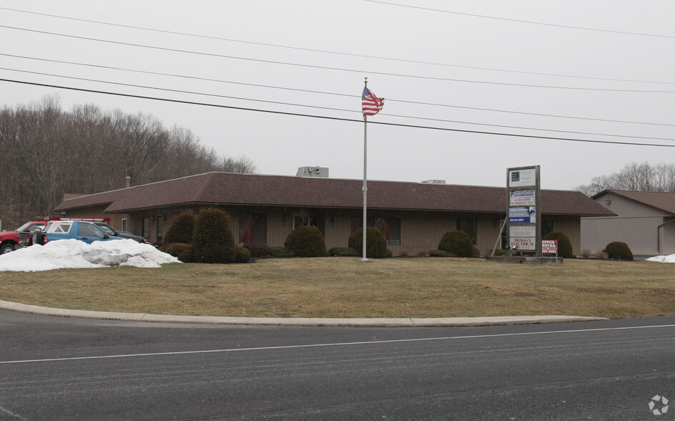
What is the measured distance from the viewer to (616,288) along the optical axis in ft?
66.9

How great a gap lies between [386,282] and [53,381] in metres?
14.2

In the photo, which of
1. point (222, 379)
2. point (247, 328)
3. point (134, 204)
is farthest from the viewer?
point (134, 204)

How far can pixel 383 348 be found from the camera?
1012cm

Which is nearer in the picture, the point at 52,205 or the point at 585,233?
the point at 585,233

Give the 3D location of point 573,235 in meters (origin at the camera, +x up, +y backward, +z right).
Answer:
(-1.74, -43.03, 16.59)

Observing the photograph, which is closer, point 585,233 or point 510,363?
point 510,363

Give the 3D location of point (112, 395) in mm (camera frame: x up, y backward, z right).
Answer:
(-2013, -6656, -2449)

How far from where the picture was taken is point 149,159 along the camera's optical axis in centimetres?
7300

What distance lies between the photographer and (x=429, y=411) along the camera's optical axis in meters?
6.12

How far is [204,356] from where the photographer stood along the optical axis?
9164 mm

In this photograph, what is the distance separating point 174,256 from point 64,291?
9933 mm

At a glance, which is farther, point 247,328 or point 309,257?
point 309,257

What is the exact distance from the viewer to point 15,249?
91.0 feet

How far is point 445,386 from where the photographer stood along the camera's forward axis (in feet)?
23.7

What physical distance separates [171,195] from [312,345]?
2641cm

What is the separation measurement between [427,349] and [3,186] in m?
64.0

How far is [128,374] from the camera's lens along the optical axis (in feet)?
25.7

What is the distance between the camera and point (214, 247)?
26.8m

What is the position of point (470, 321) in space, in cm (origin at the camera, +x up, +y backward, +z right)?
(-252, -1383, 300)

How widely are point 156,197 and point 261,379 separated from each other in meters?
31.2

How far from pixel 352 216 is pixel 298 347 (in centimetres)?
2680

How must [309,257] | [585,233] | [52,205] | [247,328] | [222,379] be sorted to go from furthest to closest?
1. [52,205]
2. [585,233]
3. [309,257]
4. [247,328]
5. [222,379]
